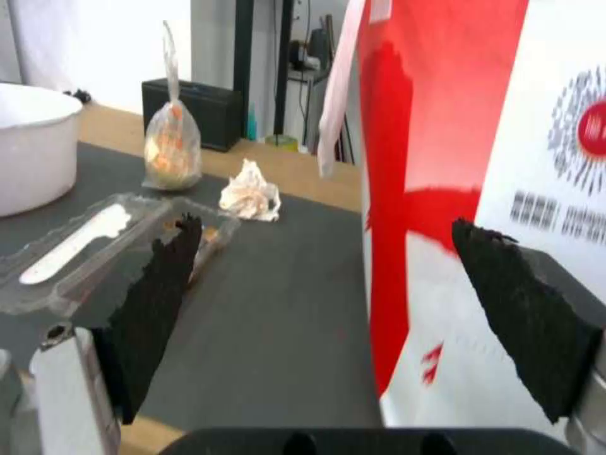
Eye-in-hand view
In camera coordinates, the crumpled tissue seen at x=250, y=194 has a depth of 19.3 in.
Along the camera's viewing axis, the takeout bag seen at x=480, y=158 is 6.5 in out.
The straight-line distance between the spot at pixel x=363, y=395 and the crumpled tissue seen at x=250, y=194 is 11.7 in.
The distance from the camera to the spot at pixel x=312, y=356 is 11.9 in.
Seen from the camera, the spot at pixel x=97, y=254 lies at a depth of 13.9 in.
